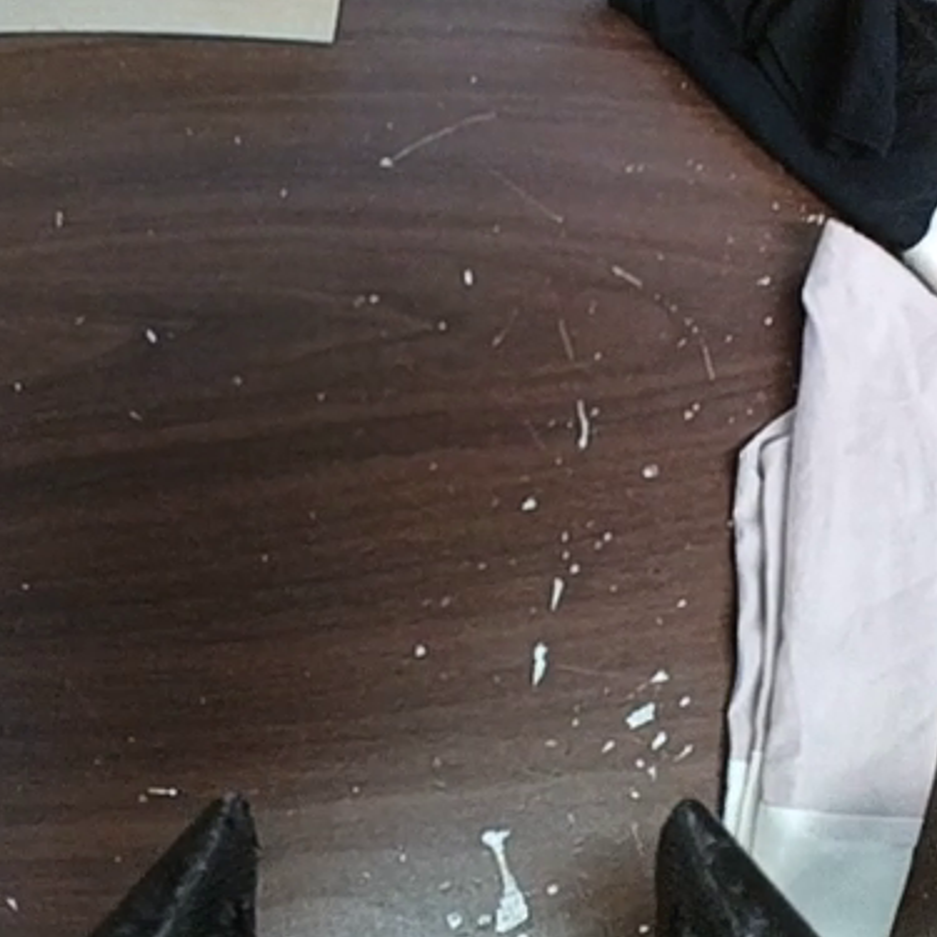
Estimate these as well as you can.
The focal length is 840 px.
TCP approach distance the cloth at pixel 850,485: 18 cm.
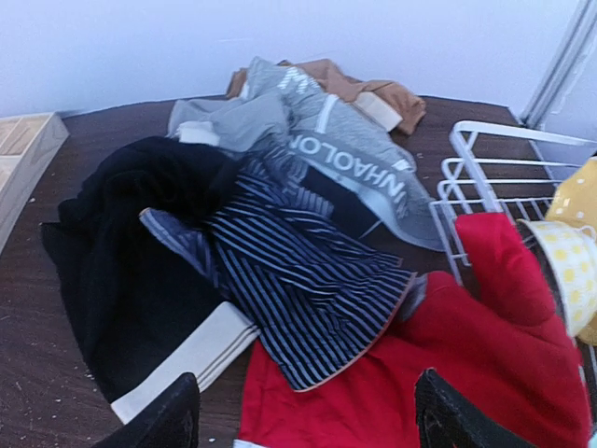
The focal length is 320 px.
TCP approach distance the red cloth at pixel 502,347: 5 cm.
